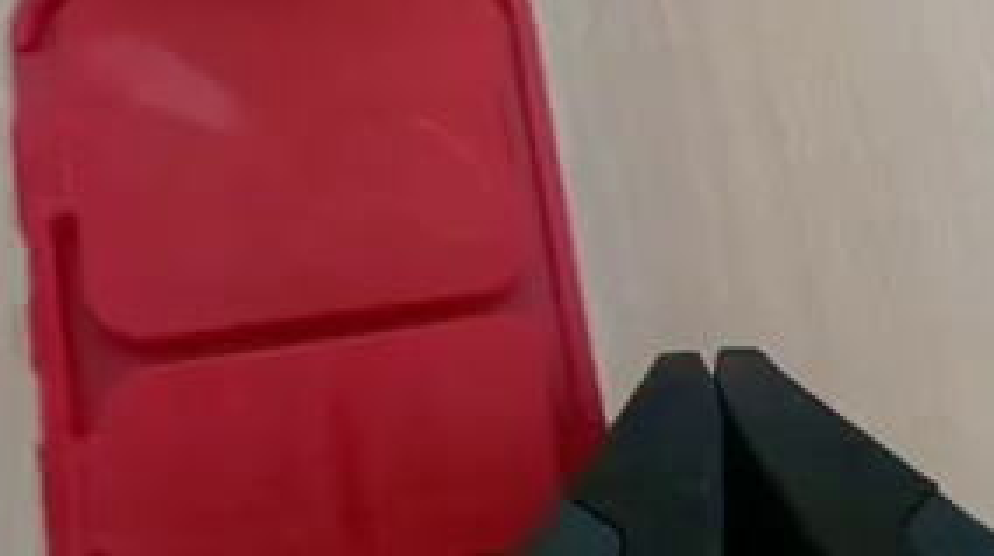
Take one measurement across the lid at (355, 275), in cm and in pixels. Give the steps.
Real span: about 4.7 cm
Endpoints: (32, 304), (569, 257)
Apparent span = sqrt((569 - 32)^2 + (304 - 257)^2) = 539 px
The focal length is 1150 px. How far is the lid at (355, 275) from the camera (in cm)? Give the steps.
Depth = focal length * real span / apparent span = 1150 * 4.7 / 539 = 10.0 cm
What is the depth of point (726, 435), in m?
0.088
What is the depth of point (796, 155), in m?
0.209
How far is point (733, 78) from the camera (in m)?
0.209
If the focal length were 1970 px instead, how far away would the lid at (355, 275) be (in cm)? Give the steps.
Depth = focal length * real span / apparent span = 1970 * 4.7 / 539 = 17.2 cm
